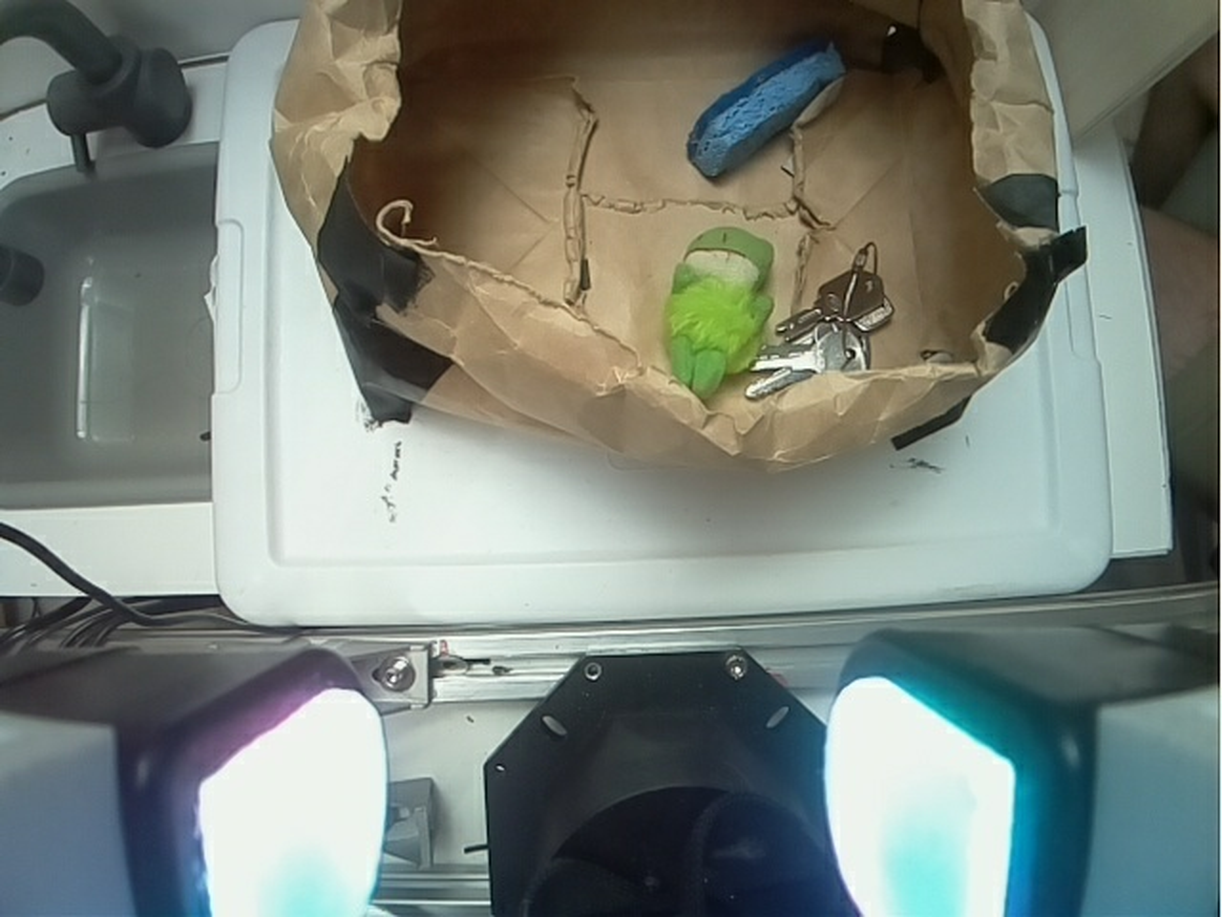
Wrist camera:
the blue sponge max extent	7.8 cm
